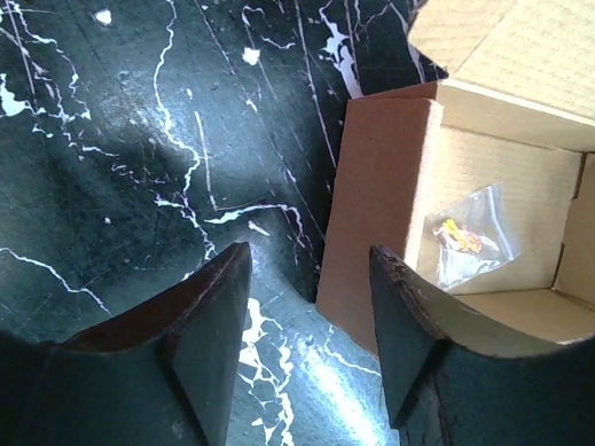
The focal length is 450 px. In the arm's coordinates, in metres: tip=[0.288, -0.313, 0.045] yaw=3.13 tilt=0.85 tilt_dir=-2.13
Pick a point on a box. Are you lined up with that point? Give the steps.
Box: at (557, 103)
Spot straight below the gripper: (266, 233)
Offset right in the image: about 0.096 m
Offset up in the image: about 0.052 m
Image right, in the arm's axes = (cos(yaw), sin(yaw)) = (cos(3.13), sin(3.13)) = (-1.000, 0.012)
Image up, in the arm's axes = (-sin(yaw), cos(yaw)) = (-0.012, -1.000)
Move = offset right * image right + offset up * image up = 0.096 * (-1.000, 0.012) + 0.052 * (-0.012, -1.000) = (-0.097, -0.051) m
Target = tip + move = (0.288, -0.313) + (-0.097, -0.051) = (0.191, -0.364) m
Length of the move = sqrt((-0.097)^2 + (-0.051)^2) = 0.110 m
Lined up (within 0.02 m)? 0.110 >= 0.02, so no
